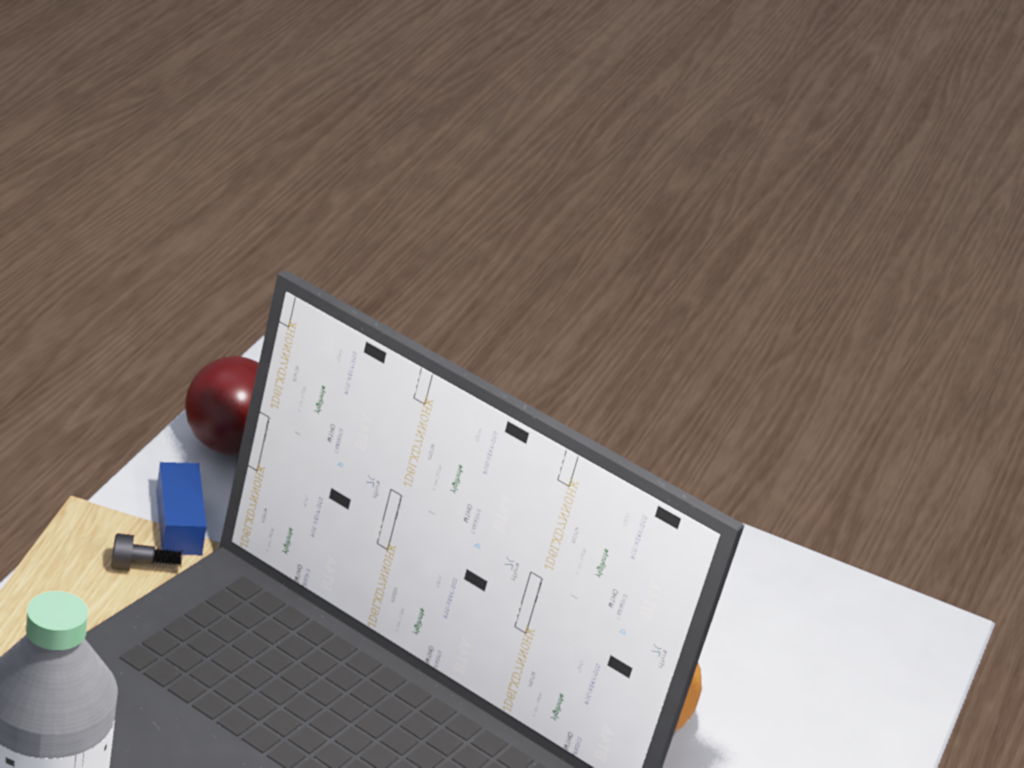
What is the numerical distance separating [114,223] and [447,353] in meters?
0.469

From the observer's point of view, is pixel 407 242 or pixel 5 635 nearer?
pixel 5 635

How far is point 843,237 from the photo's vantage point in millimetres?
3309

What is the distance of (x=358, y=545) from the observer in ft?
4.668

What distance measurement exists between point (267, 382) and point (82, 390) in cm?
129.9

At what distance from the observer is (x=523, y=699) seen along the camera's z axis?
4.544ft

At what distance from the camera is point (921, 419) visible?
295.1cm

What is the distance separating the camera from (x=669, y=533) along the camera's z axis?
1292mm

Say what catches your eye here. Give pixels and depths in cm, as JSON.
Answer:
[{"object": "block", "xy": [181, 507], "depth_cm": 149.6}]

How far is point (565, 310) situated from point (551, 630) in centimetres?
167.2

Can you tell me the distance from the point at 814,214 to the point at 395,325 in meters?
0.742

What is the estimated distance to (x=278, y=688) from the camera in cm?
138.8

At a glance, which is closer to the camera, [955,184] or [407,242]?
[407,242]

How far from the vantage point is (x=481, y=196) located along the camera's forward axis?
126.72 inches

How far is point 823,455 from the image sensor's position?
2.844 metres

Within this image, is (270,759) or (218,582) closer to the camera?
(270,759)

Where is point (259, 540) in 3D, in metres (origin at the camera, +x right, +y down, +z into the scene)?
(-0.157, 0.097, 1.468)

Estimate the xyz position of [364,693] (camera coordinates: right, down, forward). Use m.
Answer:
(-0.087, 0.183, 1.398)
